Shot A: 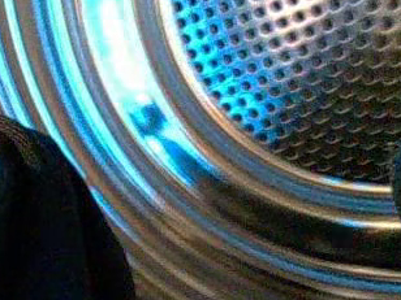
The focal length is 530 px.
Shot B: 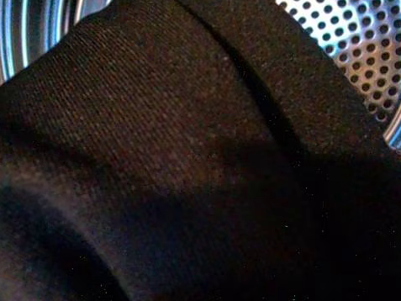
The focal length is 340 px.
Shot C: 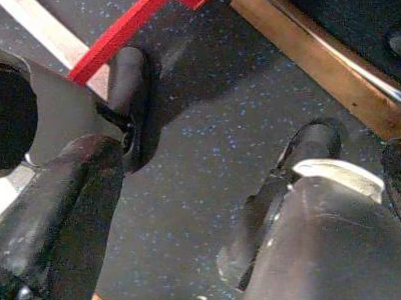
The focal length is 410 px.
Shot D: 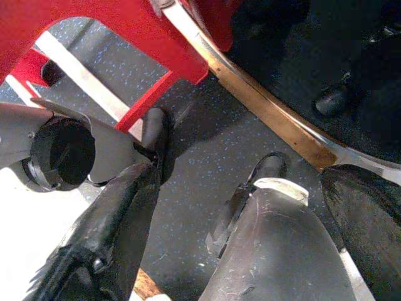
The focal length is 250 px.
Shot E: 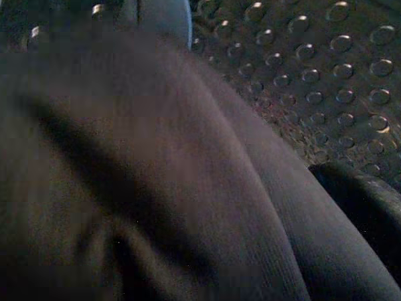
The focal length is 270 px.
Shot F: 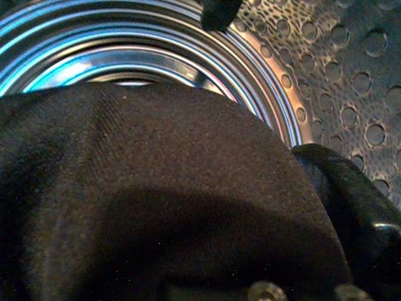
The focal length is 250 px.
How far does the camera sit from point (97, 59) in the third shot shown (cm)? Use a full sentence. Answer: The distance between the lens and point (97, 59) in the third shot shown is 52.5 centimetres.
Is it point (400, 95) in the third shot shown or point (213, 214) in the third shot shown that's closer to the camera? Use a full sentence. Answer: Of point (400, 95) in the third shot shown and point (213, 214) in the third shot shown, the shallower in depth is point (400, 95) in the third shot shown.
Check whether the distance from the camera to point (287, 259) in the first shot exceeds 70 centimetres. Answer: No.
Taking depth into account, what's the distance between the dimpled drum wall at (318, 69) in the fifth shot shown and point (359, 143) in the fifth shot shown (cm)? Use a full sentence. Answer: A string stretched from the dimpled drum wall at (318, 69) in the fifth shot shown to point (359, 143) in the fifth shot shown would measure 9.3 centimetres.
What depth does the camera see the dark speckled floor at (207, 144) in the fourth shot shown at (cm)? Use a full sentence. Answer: The dark speckled floor at (207, 144) in the fourth shot shown lies at roughly 63.7 centimetres from the camera.
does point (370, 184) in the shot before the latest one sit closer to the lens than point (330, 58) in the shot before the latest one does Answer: Yes.
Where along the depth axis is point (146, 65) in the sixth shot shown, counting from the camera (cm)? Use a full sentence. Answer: The estimated depth of point (146, 65) in the sixth shot shown from the camera is 44.3 centimetres.
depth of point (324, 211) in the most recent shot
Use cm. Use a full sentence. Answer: Measured from the camera, point (324, 211) in the most recent shot is 6.1 centimetres away.
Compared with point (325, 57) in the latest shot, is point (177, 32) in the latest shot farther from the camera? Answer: Yes.
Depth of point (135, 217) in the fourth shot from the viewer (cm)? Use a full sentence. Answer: The depth of point (135, 217) in the fourth shot is 7.4 centimetres.
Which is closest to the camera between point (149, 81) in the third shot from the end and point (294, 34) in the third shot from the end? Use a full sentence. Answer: Between point (149, 81) in the third shot from the end and point (294, 34) in the third shot from the end, the one closer to the camera is point (294, 34) in the third shot from the end.
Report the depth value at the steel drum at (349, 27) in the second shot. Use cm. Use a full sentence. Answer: Relative to the camera, the steel drum at (349, 27) in the second shot sits at a depth of 37.4 centimetres.
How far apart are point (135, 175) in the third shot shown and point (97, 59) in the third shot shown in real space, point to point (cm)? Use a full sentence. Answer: The Euclidean distance from point (135, 175) in the third shot shown to point (97, 59) in the third shot shown measures 22.3 centimetres.
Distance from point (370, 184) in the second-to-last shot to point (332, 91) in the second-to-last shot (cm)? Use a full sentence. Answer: The vector from point (332, 91) in the second-to-last shot to point (370, 184) in the second-to-last shot has a length of 21.0 centimetres.
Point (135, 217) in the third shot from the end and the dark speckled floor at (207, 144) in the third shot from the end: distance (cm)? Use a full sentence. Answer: From point (135, 217) in the third shot from the end to the dark speckled floor at (207, 144) in the third shot from the end it is 56.5 centimetres.
